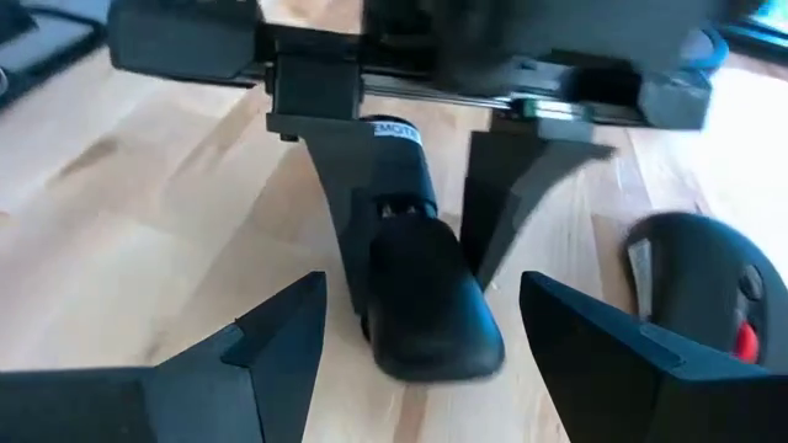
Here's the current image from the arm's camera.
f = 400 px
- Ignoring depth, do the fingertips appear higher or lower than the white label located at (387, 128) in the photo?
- In the photo, the fingertips appear lower than the white label located at (387, 128).
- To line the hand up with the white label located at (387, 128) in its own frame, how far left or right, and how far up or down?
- Move the gripper 14 mm to the left and 27 mm up.
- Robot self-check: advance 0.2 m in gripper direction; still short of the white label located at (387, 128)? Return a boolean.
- false
